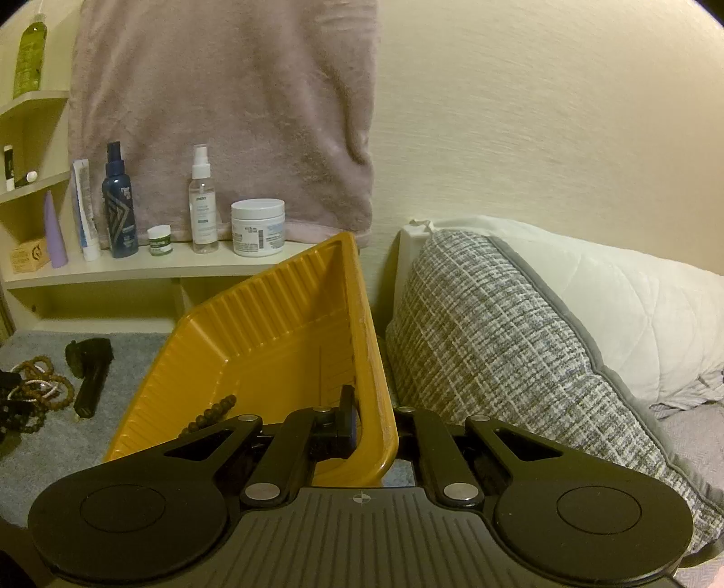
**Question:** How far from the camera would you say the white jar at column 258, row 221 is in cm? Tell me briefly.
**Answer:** Maybe 34.7 centimeters.

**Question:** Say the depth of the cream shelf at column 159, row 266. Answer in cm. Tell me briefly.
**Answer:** It's roughly 33.9 centimeters from the lens.

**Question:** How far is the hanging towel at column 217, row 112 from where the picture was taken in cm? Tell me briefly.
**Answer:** The hanging towel at column 217, row 112 sits about 32.9 centimeters away.

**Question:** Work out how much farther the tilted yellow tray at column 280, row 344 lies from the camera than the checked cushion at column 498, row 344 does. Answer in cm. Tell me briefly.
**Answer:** My estimate is 9.6 centimeters.

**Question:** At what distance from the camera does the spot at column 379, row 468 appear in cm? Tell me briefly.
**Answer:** Its depth is about 8.4 centimeters.

